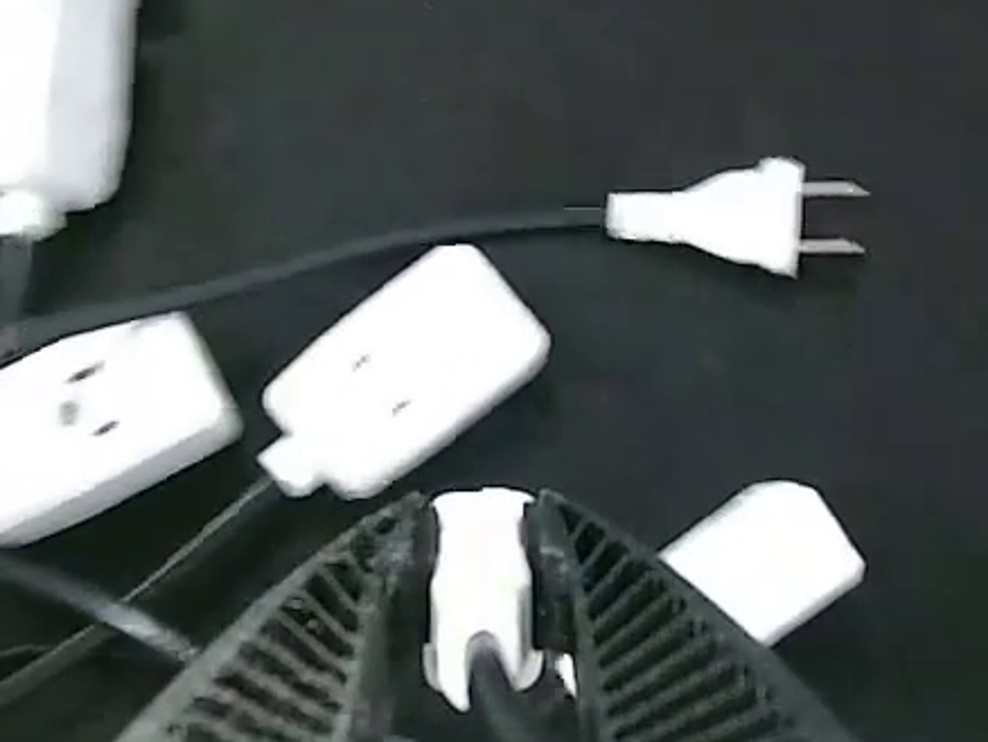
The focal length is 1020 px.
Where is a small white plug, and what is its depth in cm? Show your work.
Location: (481, 589)
Opposite edges: (430, 602), (531, 594)
Size in the image = √((531 - 430)² + (602 - 594)²) = 101 px
Physical size ≈ 1.2 cm
Depth = focal length × physical size / size in the image = 1020 × 1.2 / 101 = 12.1 cm
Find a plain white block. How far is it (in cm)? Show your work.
Location: (756, 555)
Opposite edges: (725, 503), (810, 619)
Size in the image = √((810 - 725)² + (619 - 503)²) = 144 px
Physical size ≈ 2.7 cm
Depth = focal length × physical size / size in the image = 1020 × 2.7 / 144 = 19.1 cm
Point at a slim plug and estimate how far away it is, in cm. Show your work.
Location: (731, 217)
Opposite edges: (736, 170), (736, 262)
Size in the image = 262 - 170 = 92 px
Physical size ≈ 2.1 cm
Depth = focal length × physical size / size in the image = 1020 × 2.1 / 92 = 23.3 cm
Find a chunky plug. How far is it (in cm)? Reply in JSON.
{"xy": [32, 14], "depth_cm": 21.5}
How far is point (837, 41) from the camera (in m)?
0.250
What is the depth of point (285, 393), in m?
0.197
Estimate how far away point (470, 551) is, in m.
0.126
